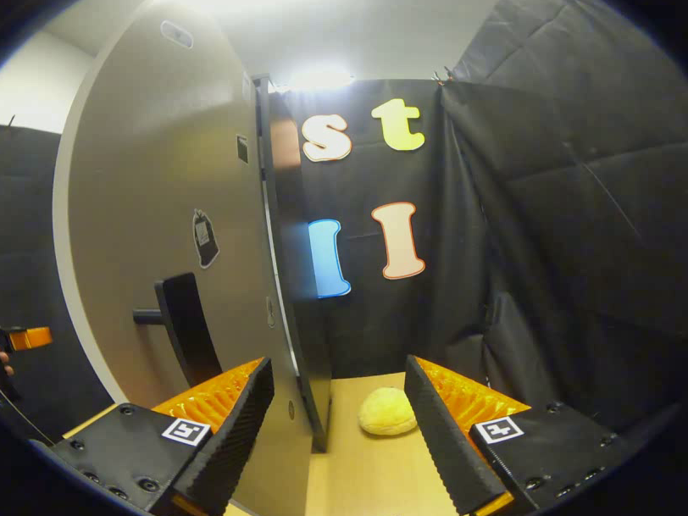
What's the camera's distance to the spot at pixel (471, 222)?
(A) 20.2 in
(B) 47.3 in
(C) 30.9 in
(C) 30.9 in
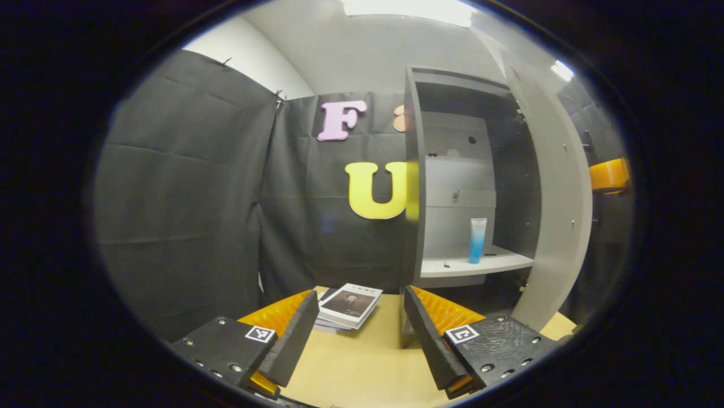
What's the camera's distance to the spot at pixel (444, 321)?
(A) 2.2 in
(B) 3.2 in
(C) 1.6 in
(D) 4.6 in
(B) 3.2 in
